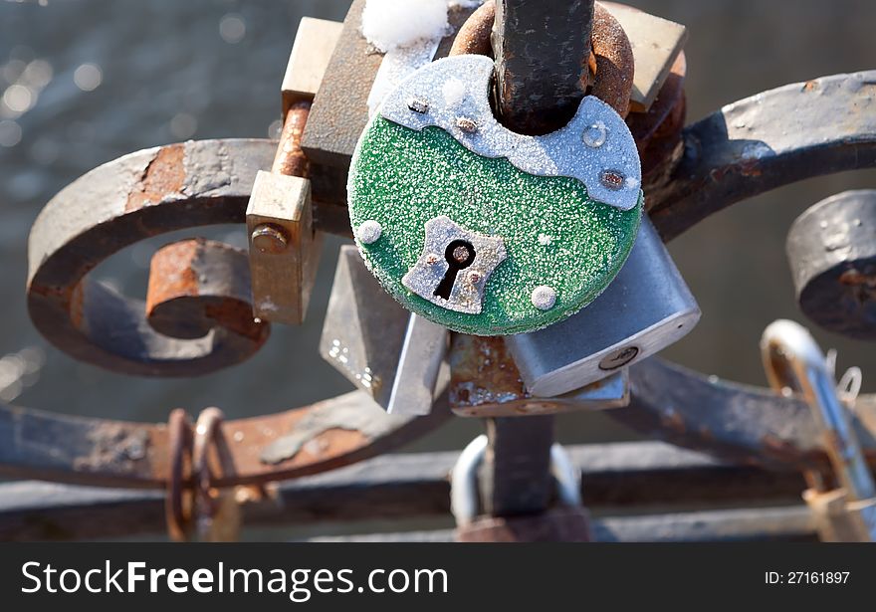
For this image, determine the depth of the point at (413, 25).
roughly 42.2 centimeters
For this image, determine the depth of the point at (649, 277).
roughly 41.8 centimeters
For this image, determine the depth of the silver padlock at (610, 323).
roughly 41.6 centimeters
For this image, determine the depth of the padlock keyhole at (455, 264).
roughly 38.0 centimeters
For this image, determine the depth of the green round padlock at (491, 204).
roughly 38.1 centimeters
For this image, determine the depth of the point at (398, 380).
roughly 45.8 centimeters
